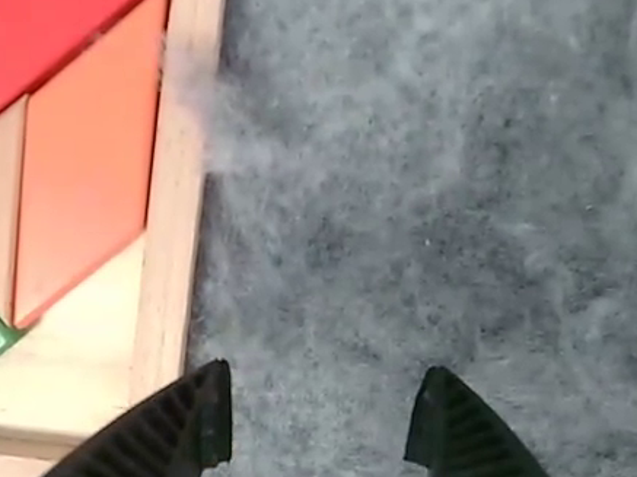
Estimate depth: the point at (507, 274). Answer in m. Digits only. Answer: 0.157
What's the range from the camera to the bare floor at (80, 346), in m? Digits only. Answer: 0.152
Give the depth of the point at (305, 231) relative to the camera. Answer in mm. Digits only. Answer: 153
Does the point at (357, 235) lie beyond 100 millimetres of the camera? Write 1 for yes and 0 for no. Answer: 1
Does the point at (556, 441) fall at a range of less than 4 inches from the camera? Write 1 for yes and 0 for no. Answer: 0
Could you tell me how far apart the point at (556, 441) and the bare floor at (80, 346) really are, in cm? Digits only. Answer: 11.5
